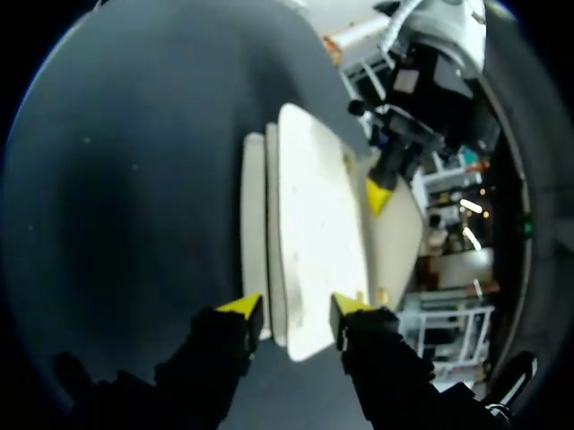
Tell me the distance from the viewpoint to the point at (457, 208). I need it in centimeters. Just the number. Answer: 264.4
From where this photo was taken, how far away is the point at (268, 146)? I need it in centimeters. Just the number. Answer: 16.6
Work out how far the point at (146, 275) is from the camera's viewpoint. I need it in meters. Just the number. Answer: 0.096
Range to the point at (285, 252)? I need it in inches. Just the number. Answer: 4.7
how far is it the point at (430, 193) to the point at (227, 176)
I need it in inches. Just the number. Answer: 119.8
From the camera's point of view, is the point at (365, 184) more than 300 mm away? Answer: no
